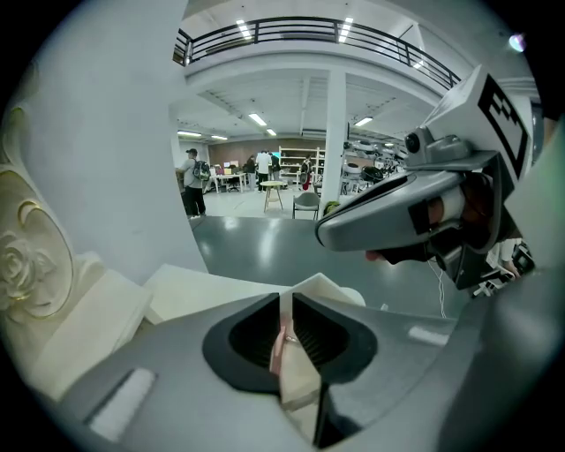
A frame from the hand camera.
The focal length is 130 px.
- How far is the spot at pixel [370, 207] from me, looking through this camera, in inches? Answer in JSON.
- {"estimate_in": 3.0}
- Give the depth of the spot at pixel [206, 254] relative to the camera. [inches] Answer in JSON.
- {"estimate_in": 57.4}
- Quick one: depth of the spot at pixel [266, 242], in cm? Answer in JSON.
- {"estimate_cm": 170.7}
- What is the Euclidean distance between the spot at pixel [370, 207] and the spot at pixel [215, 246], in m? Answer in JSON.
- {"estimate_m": 1.820}
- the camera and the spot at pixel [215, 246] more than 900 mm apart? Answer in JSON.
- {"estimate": true}
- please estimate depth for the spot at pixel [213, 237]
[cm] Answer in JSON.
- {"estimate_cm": 179.1}
